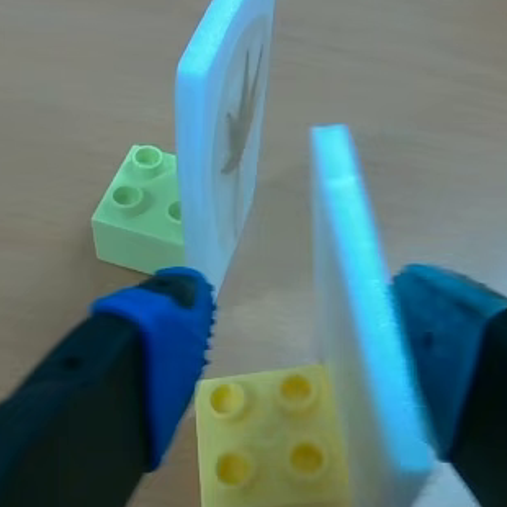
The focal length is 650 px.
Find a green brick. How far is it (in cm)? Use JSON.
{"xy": [136, 221], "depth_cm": 17.5}
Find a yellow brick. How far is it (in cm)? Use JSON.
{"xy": [270, 448], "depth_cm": 14.2}
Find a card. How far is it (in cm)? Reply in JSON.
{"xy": [223, 66], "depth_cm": 11.0}
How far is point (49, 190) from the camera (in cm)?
20.5
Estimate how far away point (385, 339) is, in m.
0.09
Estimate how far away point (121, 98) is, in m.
0.23
